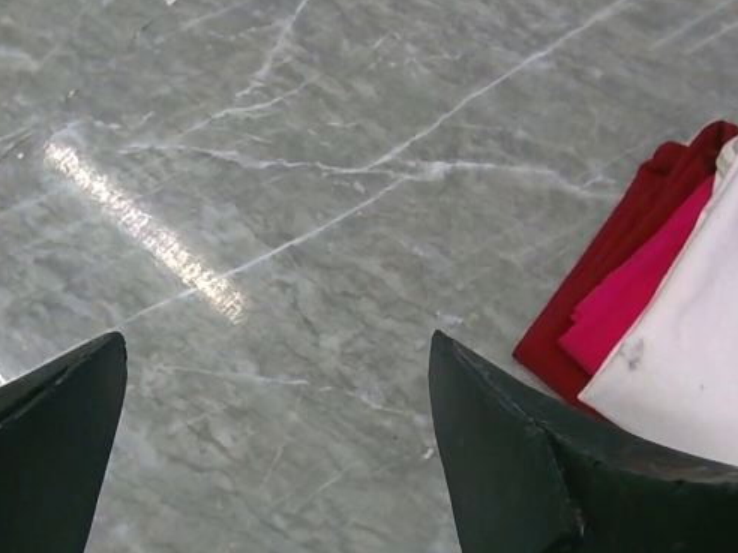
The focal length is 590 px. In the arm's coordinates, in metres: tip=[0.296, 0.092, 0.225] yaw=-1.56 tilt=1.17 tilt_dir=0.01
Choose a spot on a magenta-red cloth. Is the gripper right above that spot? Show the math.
Magenta-red cloth: at (611, 307)
Where the gripper would land: (284, 410)
Offset right in the picture ≈ 0.190 m
Offset up in the picture ≈ 0.056 m
Picture right, in the arm's axes = (cos(yaw), sin(yaw)) = (cos(-1.56), sin(-1.56)) = (0.011, -1.000)
Picture up, in the arm's axes = (-sin(yaw), cos(yaw)) = (1.000, 0.011)
Move = offset right × picture right + offset up × picture up = 0.190 × (0.011, -1.000) + 0.056 × (1.000, 0.011) = (0.058, -0.189) m
Target = tip + move = (0.296, 0.092) + (0.058, -0.189) = (0.354, -0.097) m
Length of the move = √(0.058² + (-0.189)²) = 0.198 m
Lined up (within 0.02 m)? 0.198 ≥ 0.02, so no
